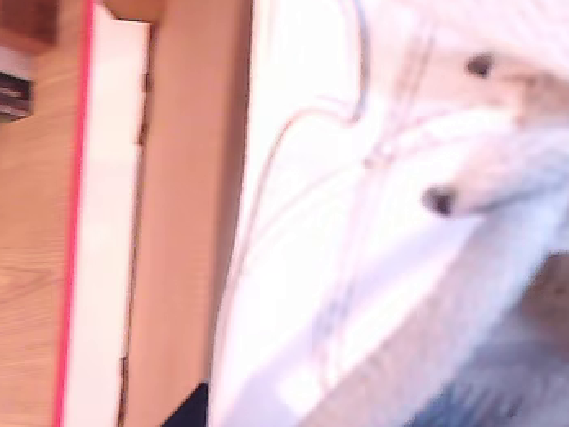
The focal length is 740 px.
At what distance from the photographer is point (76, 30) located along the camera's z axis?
1.879ft

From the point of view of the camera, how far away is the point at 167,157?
0.396 m

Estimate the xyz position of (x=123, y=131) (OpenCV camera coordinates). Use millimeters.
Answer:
(-104, -53, 478)

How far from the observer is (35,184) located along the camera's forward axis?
0.579 m

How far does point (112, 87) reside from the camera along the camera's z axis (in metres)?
0.480

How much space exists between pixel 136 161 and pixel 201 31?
14.7 centimetres

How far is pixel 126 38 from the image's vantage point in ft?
1.593

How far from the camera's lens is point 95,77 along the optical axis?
480 millimetres

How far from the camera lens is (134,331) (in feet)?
1.509

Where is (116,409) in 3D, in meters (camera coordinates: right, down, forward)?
(-0.106, 0.125, 0.462)

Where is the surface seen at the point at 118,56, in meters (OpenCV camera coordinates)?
(-0.108, -0.103, 0.483)

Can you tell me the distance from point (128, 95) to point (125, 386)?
0.188m

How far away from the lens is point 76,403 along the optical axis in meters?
0.463

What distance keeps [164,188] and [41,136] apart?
0.754ft

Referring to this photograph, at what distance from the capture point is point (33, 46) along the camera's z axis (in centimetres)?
59.0
